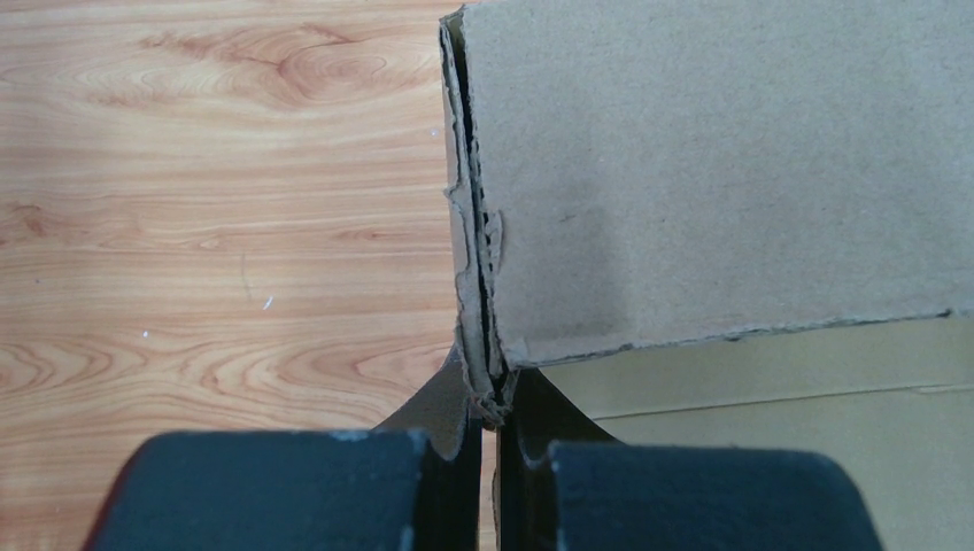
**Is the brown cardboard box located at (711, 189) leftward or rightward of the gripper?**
right

